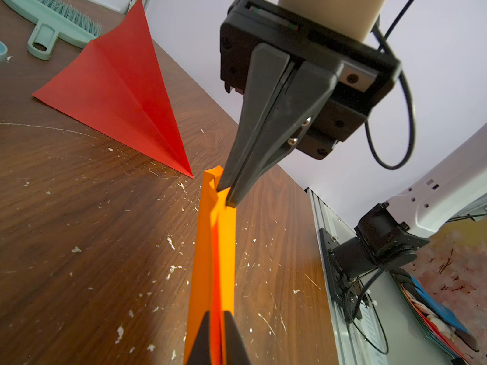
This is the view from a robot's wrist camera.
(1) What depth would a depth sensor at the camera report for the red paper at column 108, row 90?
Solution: Somewhere near 28.4 centimetres.
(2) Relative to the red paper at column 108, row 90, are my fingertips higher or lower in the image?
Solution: The fingertips are lower in the image.
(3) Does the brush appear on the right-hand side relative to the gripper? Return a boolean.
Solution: false
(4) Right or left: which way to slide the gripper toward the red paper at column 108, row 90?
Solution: For the red paper at column 108, row 90, it's left.
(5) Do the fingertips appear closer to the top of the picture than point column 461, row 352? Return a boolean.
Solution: True.
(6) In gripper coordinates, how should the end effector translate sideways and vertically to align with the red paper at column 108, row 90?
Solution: You'd move 14.9 centimetres to the left and 8.5 centimetres up.
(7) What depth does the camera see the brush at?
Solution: It's 30.0 centimetres away.
